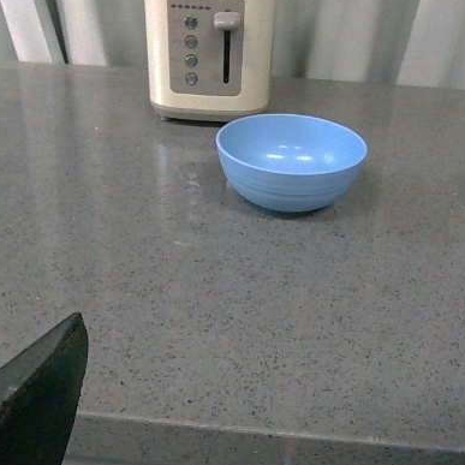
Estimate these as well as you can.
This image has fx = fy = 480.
How far ahead, along the approach direction, is the blue bowl at (292,162) from the gripper fingers (inches)? Digits only. 15.1
To get my fingers lined up with the blue bowl at (292,162), which way and how far do I move sideways (inches)? Digits only. Use signs: + is right. 1.9
